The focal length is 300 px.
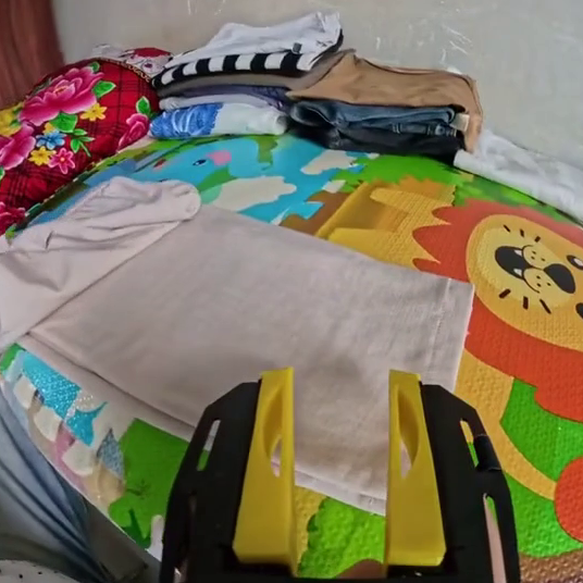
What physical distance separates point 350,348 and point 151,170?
0.832 m

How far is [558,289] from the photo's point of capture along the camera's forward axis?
0.352 m

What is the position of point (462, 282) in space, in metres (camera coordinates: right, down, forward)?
(0.208, -0.020, 0.343)

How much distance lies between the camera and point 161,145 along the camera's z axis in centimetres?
101.6

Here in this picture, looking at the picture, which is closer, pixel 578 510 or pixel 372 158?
pixel 578 510

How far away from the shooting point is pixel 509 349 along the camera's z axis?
11.29 inches

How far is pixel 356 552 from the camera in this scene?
0.171 metres

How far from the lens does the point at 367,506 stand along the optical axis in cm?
19.4

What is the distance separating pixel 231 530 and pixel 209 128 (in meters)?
1.098

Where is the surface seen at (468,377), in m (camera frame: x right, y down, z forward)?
(0.179, 0.081, 0.267)

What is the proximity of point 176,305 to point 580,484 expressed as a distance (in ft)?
1.618

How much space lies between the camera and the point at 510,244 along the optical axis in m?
0.438

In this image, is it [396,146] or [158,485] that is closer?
[158,485]

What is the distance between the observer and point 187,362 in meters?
0.312

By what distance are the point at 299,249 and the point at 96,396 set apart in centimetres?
31.3

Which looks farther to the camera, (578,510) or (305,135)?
(305,135)

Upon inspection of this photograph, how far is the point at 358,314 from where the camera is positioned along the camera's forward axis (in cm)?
32.9

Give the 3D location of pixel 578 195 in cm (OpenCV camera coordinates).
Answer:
(66.7, -29.1, 53.5)

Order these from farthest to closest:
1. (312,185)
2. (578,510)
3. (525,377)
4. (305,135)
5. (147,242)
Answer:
1. (305,135)
2. (312,185)
3. (147,242)
4. (525,377)
5. (578,510)

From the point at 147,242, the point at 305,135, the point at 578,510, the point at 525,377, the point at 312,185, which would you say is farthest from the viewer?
the point at 305,135

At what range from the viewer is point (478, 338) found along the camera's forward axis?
0.302m

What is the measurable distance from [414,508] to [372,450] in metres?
0.196

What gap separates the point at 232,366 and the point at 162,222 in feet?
1.099
